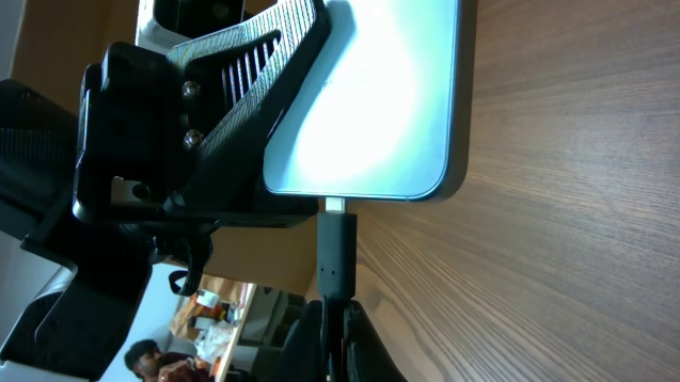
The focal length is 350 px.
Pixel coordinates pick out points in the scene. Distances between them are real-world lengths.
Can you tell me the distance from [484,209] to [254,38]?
1.366ft

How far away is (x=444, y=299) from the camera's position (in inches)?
18.72

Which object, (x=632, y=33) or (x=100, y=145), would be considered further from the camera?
(x=632, y=33)

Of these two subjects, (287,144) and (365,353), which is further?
(287,144)

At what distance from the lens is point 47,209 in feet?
0.583

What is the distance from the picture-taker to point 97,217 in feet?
0.403

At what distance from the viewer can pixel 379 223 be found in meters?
0.691

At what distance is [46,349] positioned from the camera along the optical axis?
0.624ft

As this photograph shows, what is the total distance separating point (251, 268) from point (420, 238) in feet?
1.535

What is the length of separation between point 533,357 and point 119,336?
36.3cm

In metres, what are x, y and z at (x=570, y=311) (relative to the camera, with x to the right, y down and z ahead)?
(0.217, 0.113, 0.326)

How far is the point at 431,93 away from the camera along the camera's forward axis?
0.239 ft

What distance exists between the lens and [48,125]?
174 mm

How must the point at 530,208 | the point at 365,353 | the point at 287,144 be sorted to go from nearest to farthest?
the point at 365,353
the point at 287,144
the point at 530,208

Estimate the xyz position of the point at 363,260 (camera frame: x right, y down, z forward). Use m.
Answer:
(0.048, 0.143, 0.709)

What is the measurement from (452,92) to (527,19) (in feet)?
1.736

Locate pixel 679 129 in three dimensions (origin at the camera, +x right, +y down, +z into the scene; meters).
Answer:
(0.285, -0.052, 0.292)

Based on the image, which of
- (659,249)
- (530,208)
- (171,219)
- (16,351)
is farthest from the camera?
(530,208)

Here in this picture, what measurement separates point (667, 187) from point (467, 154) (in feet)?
1.064

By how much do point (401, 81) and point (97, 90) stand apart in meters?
0.118

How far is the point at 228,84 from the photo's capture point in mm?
123

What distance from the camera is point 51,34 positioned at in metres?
0.677

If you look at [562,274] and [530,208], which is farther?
[530,208]
